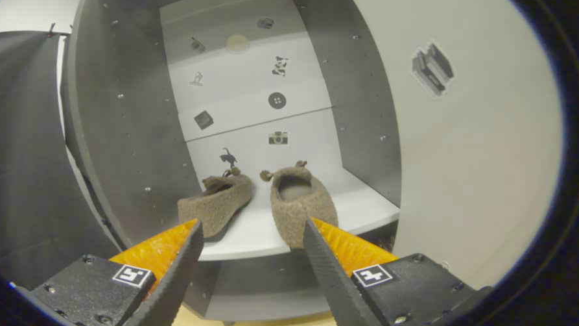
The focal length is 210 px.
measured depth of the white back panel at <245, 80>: 0.419 meters.
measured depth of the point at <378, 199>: 0.317 meters.
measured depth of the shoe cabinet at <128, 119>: 0.234 meters.
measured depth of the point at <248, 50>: 0.404 meters.
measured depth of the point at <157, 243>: 0.100 meters.
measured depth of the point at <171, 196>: 0.316 meters.
